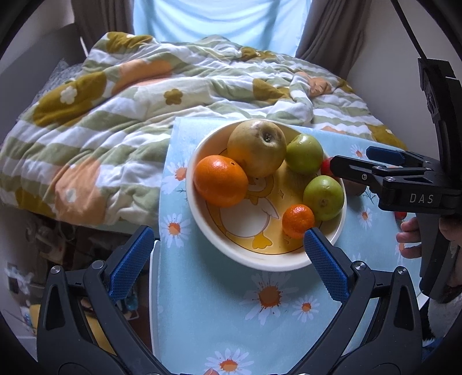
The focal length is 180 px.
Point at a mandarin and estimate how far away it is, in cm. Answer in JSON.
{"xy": [220, 180], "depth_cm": 16.3}
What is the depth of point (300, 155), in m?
0.20
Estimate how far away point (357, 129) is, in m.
0.58
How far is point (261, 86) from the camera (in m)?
0.61
